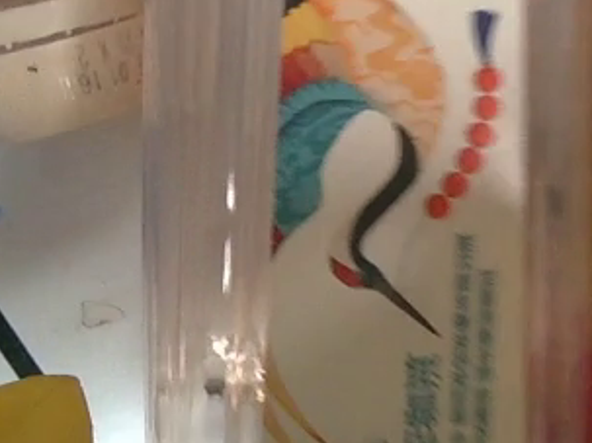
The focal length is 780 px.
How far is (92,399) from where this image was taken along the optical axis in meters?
0.149

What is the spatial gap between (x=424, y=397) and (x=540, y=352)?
16 mm

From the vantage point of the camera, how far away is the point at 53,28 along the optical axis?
0.347ft

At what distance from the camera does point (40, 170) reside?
14.0 cm

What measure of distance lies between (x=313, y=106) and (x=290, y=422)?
3.6 centimetres

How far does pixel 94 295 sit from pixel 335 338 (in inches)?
2.74

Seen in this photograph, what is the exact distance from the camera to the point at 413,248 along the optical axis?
0.285 ft

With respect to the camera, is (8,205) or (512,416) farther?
(8,205)

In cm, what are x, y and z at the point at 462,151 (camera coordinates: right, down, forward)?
(1.9, -0.8, 8.5)

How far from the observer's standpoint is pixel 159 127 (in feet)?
0.296

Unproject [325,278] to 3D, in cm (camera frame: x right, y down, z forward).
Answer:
(0.3, 0.6, 8.7)

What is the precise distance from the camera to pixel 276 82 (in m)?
0.082

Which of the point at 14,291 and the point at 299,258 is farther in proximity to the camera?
the point at 14,291

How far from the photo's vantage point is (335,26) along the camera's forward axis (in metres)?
0.081

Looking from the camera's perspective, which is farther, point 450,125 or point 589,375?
point 589,375

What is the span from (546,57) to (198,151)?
42 mm

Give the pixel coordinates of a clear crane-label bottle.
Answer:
(391, 248)

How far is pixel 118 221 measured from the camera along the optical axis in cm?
14.3
